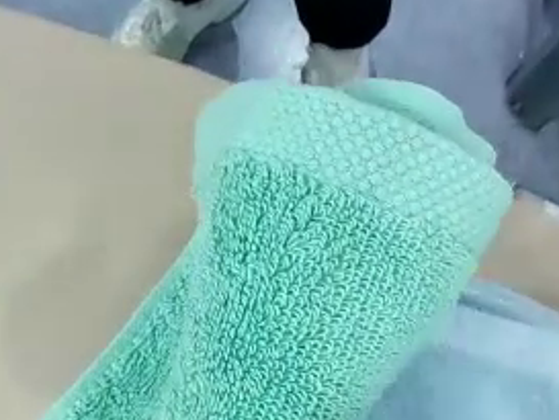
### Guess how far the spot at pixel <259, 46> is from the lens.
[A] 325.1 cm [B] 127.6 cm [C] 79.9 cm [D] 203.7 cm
[B]

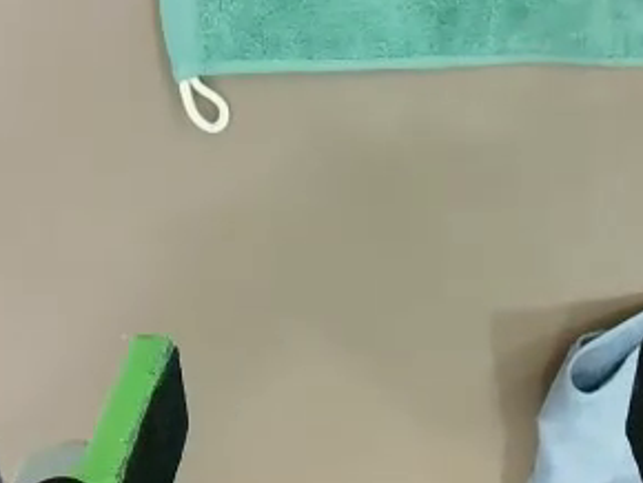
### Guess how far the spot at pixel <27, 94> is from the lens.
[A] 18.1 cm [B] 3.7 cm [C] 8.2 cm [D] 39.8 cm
[D]

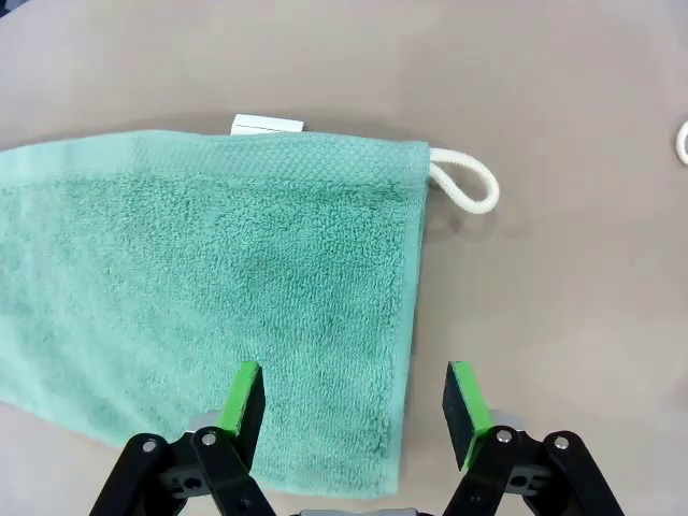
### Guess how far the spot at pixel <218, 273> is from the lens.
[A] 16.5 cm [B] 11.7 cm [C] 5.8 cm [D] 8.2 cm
[A]

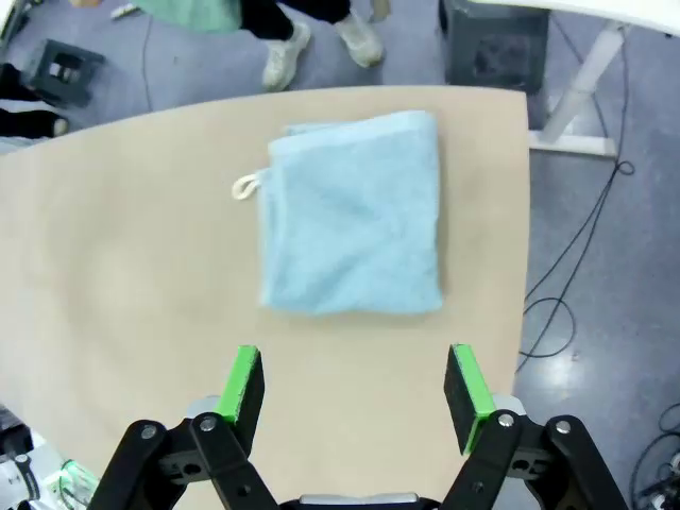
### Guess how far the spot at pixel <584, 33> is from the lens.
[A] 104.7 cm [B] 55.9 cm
[A]

